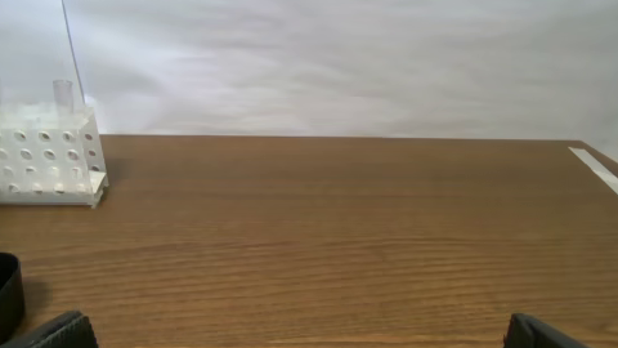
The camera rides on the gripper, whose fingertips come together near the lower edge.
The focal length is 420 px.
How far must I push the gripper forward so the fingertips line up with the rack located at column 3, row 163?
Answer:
309 mm.
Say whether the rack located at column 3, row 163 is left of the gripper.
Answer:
Yes.
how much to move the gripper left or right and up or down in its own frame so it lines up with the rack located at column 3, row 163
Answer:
Left 299 mm, then down 83 mm.
